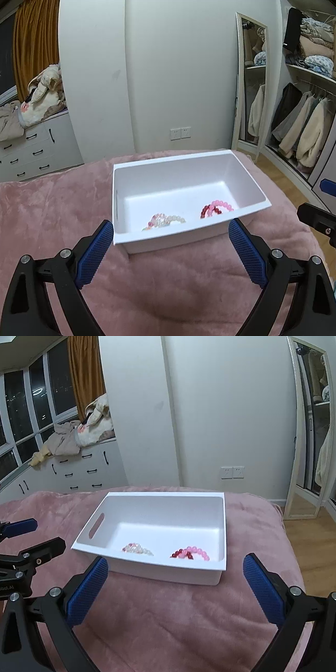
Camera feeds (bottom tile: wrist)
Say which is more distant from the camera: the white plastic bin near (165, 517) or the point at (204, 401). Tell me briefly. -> That's the point at (204, 401).
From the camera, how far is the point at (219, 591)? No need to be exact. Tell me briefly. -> Depth: 27 cm.
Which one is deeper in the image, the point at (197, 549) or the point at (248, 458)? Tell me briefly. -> The point at (248, 458), I'd say.
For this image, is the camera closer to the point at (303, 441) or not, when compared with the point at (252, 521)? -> no
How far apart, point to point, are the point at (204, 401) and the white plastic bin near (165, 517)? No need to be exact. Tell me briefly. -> That's roughly 86 cm.
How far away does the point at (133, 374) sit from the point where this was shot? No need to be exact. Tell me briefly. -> About 73 cm.
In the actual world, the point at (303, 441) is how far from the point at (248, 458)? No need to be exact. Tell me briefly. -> approx 99 cm
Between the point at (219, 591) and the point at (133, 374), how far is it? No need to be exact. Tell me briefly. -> Roughly 106 cm in a straight line.
